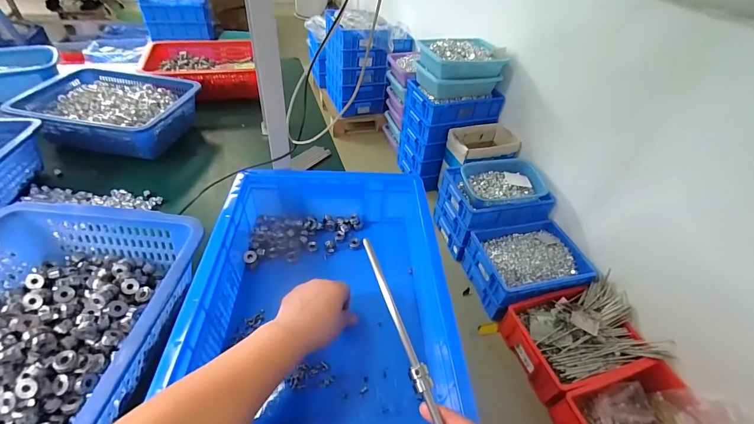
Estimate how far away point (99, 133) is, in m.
0.72
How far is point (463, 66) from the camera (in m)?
1.62
